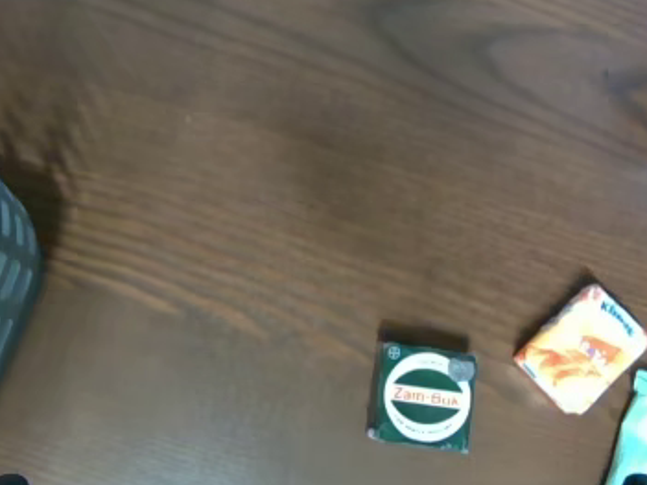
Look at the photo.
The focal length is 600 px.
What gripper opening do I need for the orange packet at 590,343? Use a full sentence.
From the image, the width of the orange packet at 590,343 is estimated at 76 mm.
